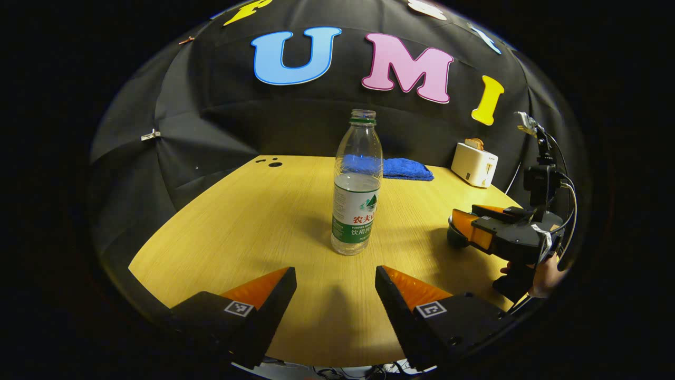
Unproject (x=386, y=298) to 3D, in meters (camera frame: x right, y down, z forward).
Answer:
(0.038, 0.092, 0.101)

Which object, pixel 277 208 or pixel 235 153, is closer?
pixel 277 208

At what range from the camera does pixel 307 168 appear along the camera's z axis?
53.7cm

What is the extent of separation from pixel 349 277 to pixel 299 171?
397mm

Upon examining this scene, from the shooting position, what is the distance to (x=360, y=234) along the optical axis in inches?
8.81

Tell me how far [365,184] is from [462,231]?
0.187 meters

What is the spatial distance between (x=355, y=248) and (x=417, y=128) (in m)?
0.545

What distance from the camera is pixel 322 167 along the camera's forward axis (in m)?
0.553

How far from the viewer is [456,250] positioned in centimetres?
23.8

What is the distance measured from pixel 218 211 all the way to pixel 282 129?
405 mm

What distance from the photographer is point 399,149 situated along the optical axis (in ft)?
1.967

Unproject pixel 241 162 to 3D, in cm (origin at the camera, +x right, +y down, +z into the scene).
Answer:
(-40.4, -14.3, 61.8)

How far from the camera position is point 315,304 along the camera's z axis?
0.162 meters

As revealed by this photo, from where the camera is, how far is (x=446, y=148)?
0.583 metres

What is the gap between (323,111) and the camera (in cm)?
51.3

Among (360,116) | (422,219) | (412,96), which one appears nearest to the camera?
(360,116)

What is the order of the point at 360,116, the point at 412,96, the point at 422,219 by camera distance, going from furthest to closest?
the point at 412,96
the point at 422,219
the point at 360,116

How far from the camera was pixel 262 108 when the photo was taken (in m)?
0.491

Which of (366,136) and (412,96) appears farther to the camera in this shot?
(412,96)

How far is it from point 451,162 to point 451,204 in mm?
377

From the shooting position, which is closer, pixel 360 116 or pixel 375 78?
pixel 360 116

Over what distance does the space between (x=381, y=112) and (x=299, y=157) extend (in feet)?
1.183

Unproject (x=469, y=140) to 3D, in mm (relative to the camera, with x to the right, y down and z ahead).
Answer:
(554, -250, 510)
